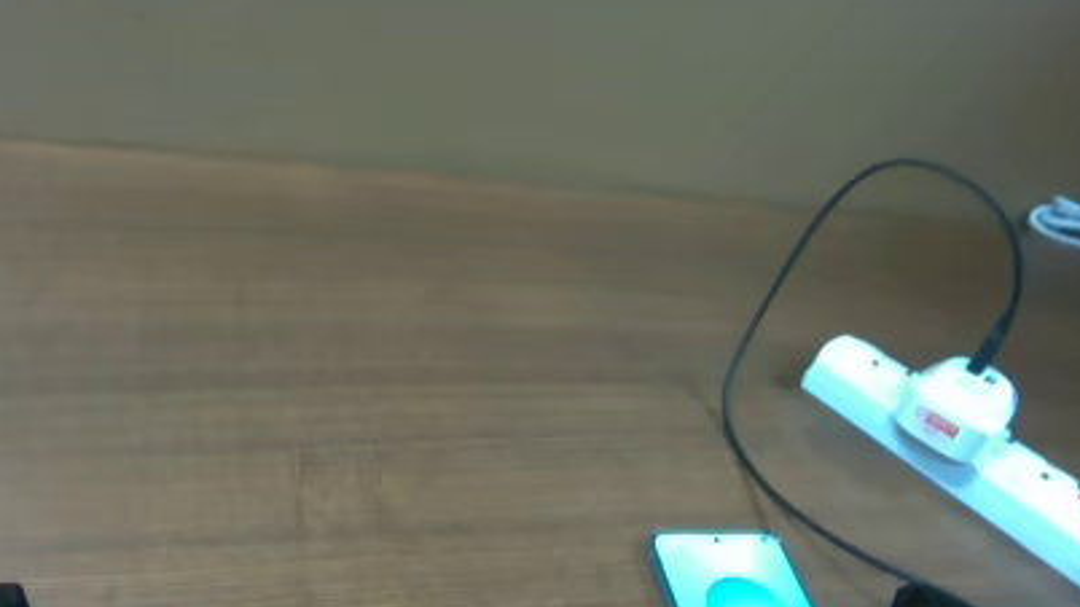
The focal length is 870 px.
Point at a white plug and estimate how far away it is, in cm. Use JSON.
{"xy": [960, 404], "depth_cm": 47.1}
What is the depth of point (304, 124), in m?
0.628
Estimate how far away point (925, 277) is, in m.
0.717
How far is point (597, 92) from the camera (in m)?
0.664
